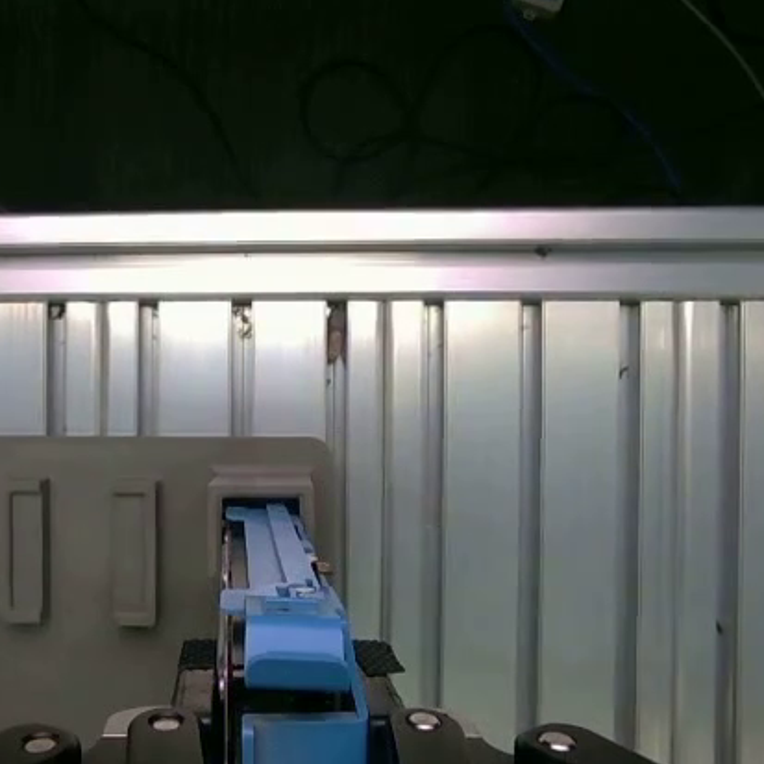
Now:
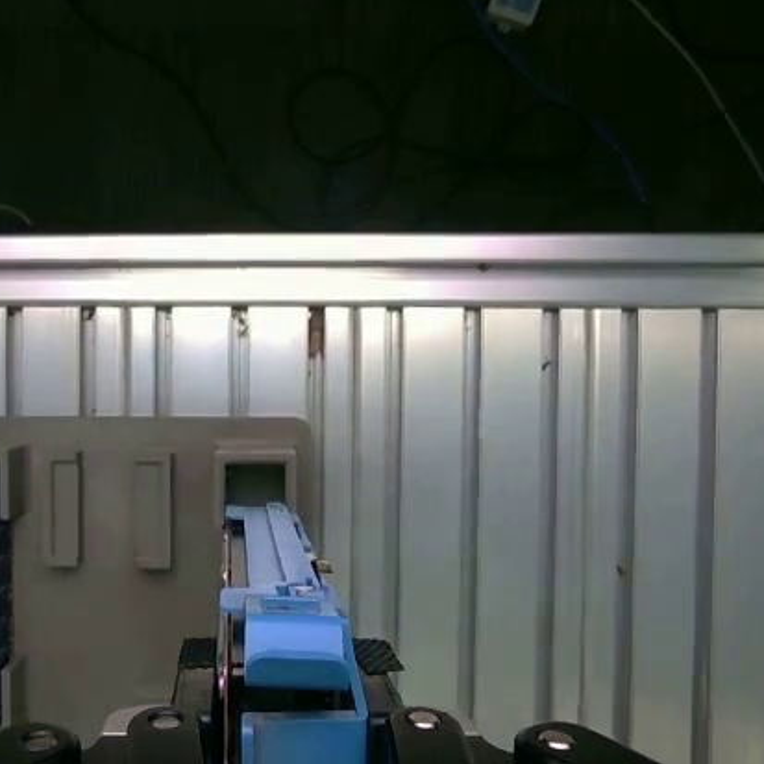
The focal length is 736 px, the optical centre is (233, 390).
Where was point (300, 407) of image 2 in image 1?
[317, 426]
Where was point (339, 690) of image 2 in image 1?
on the gripper
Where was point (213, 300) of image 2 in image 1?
[210, 293]
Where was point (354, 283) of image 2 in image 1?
[383, 272]
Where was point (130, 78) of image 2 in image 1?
[133, 73]
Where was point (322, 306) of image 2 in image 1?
[344, 299]
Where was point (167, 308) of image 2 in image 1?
[153, 302]
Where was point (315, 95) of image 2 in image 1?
[328, 88]
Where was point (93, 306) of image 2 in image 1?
[63, 301]
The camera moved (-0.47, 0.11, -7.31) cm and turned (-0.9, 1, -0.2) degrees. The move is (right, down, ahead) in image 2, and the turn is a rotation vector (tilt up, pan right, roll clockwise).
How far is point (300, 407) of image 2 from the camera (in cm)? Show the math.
Same point in image 1: (317, 426)
Lens distortion: small
Without the rotation = (317, 426) rotated by (0.9, -1, 0.2) degrees = (304, 415)
Parallax in y = 415 - 407 = 8 px, too small to triangulate
Depth by eye: about 38.3 cm
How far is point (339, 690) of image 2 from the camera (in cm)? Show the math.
Same point in image 1: it moves with the camera, so can't triangulate
Depth by eye: about 13.4 cm
